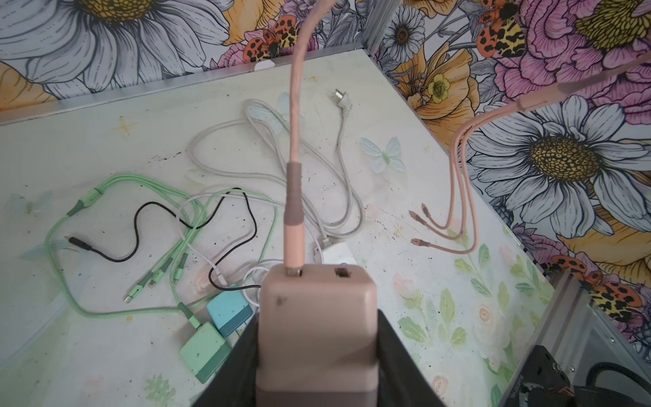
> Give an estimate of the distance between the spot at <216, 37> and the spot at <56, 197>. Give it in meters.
Approx. 0.348 m.
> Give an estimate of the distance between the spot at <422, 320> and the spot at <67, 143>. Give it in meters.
Approx. 0.596 m.
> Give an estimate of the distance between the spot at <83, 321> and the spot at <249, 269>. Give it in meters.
Approx. 0.186 m.
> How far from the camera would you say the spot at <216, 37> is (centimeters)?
Approx. 43.5 cm.
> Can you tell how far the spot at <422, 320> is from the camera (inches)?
Approx. 14.7 in.
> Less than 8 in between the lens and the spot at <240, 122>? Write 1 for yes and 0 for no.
0
